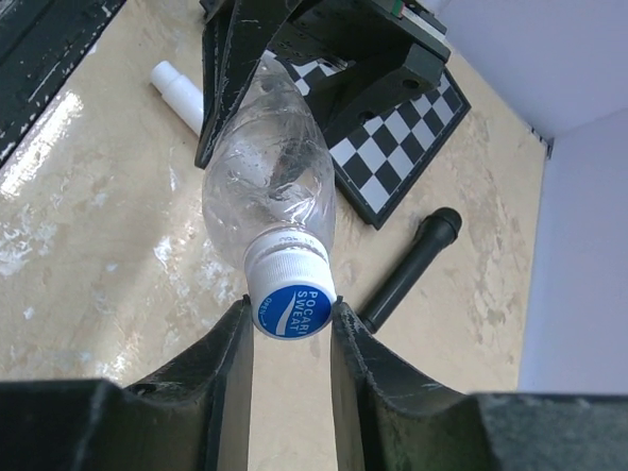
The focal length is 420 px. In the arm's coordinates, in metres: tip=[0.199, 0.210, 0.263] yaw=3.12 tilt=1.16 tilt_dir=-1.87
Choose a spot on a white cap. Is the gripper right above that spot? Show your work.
White cap: pixel (291, 287)
Where the gripper would land: (292, 311)
Gap right in the image ≈ -0.009 m
Gap up in the image ≈ 0.006 m
Image right, in the arm's axes = (cos(yaw), sin(yaw)) = (cos(3.12), sin(3.12)) = (-1.000, 0.022)
Image up, in the arm's axes = (-sin(yaw), cos(yaw)) = (-0.022, -1.000)
Move = gap right · image right + gap up · image up = -0.009 · (-1.000, 0.022) + 0.006 · (-0.022, -1.000) = (0.009, -0.006) m
Goal = tip + move = (0.199, 0.210) + (0.009, -0.006) = (0.208, 0.204) m
Length of the move = √(0.009² + (-0.006)²) = 0.011 m
Lined up (within 0.02 m)? 0.011 < 0.02, so yes
